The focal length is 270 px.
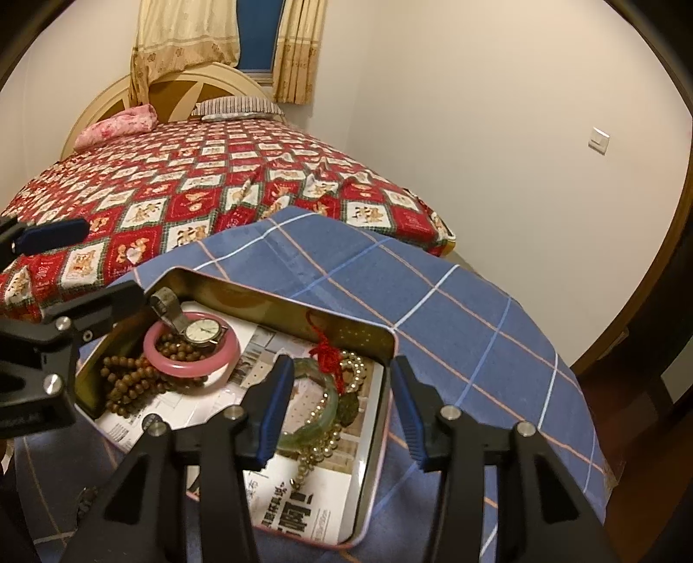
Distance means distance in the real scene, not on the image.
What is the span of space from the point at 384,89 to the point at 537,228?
1539 millimetres

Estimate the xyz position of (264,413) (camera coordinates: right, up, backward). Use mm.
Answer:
(-24, -38, -77)

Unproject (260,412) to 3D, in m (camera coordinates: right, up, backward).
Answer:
(-0.025, -0.038, -0.077)

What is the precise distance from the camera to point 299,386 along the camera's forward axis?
0.193 m

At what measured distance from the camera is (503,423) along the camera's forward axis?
18.4 centimetres

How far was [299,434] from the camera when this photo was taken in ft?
0.459

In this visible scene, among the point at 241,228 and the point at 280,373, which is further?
the point at 241,228

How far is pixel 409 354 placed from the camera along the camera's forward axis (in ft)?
0.765

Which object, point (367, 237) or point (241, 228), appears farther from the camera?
point (367, 237)

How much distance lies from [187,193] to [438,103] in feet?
5.141

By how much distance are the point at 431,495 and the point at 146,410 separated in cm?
21.6

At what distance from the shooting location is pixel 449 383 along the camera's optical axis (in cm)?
21.4

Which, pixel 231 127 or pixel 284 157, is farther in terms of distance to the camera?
pixel 231 127

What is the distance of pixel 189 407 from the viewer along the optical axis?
0.526ft

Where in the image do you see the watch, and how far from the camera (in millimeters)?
(202, 331), 192 millimeters

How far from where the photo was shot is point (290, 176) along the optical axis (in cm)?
49.4

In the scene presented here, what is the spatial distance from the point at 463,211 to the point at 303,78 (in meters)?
1.617

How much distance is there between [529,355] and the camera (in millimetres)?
244
